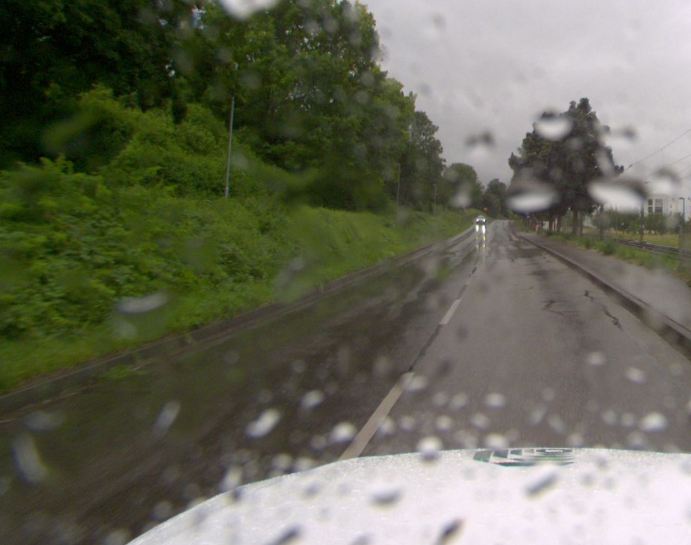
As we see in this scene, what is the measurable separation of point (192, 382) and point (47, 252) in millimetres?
2449

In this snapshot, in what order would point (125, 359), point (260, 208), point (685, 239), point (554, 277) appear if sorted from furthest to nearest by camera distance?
point (260, 208) > point (554, 277) > point (685, 239) > point (125, 359)

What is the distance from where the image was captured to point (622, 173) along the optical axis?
127ft

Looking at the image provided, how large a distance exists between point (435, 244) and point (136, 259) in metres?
33.3

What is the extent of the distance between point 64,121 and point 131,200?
36.5 feet

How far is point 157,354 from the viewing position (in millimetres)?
8304

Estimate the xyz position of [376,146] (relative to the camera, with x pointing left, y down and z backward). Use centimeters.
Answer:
(-249, -893, -4380)

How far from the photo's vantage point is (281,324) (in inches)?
499

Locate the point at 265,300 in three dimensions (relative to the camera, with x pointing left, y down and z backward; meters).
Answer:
(1.25, 0.46, -11.63)

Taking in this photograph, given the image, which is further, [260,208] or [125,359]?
[260,208]

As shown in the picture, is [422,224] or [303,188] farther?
[422,224]

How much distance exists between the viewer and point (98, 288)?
8.73 m

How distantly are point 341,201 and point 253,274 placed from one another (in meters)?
34.7

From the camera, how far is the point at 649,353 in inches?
254

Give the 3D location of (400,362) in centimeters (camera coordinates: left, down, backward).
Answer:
(-67, 99, -691)

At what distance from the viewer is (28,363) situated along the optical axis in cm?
676

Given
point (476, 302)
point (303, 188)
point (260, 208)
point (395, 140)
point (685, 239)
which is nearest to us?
point (476, 302)

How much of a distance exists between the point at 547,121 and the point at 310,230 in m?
46.7

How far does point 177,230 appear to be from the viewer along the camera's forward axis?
1170cm

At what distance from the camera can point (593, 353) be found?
262 inches

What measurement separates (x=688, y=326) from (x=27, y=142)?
17.9 metres

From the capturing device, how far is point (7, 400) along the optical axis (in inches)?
245
